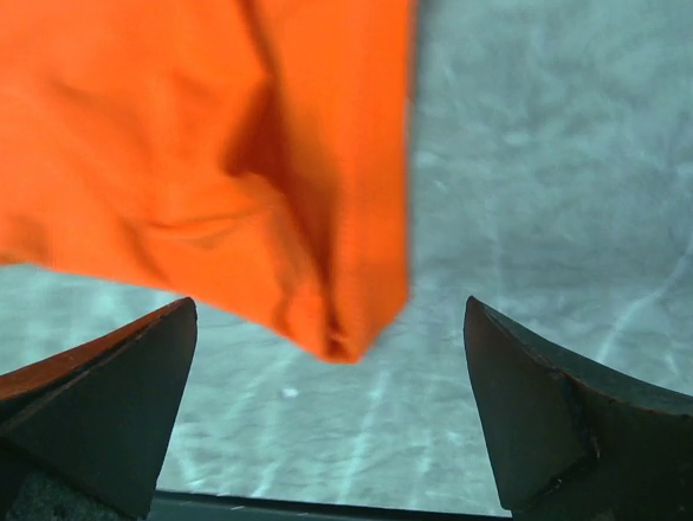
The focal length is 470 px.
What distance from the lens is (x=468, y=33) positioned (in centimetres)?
18.3

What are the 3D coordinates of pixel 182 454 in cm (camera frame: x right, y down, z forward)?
(-10.0, 11.8, 28.3)

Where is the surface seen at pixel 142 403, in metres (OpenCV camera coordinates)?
(-0.049, 0.034, 0.111)

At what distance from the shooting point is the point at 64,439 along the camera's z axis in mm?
81

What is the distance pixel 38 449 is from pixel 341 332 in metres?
0.151

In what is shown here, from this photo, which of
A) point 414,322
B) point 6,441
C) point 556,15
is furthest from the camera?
point 414,322

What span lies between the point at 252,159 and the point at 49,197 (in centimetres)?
12.9

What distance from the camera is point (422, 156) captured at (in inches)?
7.91

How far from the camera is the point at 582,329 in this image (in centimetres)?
20.6

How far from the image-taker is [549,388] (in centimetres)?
8.7

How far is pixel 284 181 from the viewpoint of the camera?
20.9cm

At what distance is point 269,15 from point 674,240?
19.2 centimetres

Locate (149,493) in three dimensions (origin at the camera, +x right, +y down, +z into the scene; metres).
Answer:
(-0.049, 0.058, 0.116)

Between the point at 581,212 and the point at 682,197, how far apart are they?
0.037 meters

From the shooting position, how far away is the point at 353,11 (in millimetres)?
180

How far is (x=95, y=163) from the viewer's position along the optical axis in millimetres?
237

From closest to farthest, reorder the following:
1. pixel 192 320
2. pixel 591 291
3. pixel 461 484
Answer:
pixel 192 320 → pixel 591 291 → pixel 461 484

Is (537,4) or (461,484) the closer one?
(537,4)

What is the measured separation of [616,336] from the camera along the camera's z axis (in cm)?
20.3

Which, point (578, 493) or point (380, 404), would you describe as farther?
point (380, 404)

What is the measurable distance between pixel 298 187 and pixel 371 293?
0.058 meters

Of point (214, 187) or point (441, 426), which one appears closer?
point (214, 187)

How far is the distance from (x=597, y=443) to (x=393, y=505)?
0.217 metres
